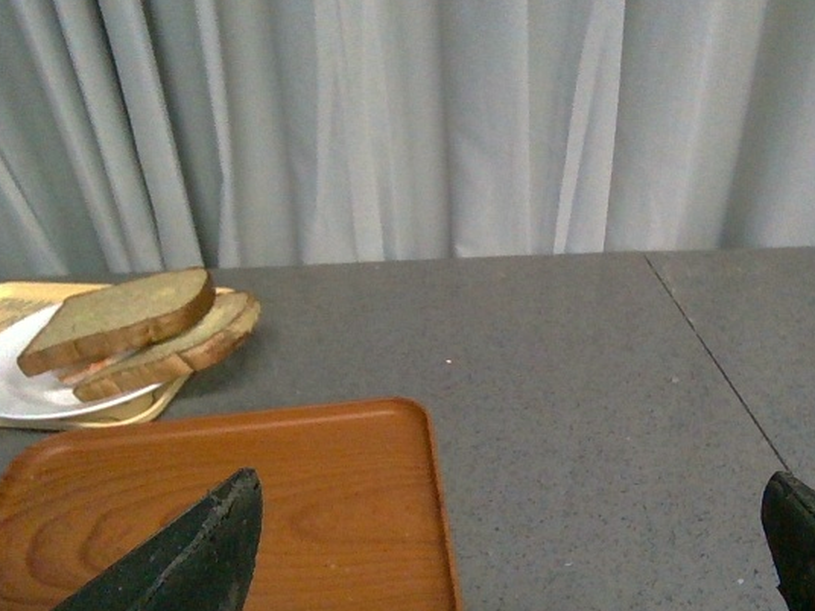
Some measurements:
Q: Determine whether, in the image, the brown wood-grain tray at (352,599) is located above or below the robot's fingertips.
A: below
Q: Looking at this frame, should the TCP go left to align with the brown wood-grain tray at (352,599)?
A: yes
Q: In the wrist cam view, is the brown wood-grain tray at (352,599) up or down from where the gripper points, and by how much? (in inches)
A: 8.9 down
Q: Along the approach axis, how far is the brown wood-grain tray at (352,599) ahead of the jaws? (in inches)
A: 6.0
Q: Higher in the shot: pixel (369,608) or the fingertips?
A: the fingertips
